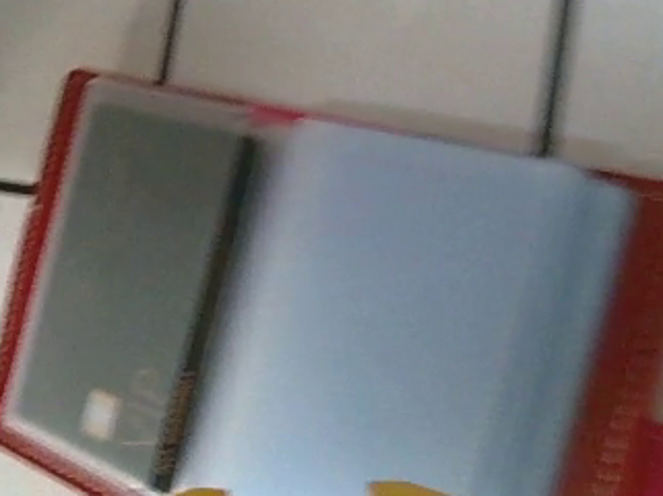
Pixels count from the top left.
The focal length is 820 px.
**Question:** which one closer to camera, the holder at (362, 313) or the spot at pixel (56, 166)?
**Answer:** The holder at (362, 313)

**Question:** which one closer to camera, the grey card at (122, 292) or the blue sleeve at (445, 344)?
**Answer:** The blue sleeve

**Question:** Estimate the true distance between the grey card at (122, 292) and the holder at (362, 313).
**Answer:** 6.4 centimetres

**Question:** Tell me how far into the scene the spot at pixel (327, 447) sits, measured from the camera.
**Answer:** 16.9 centimetres

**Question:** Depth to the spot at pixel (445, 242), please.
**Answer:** 16.3 centimetres

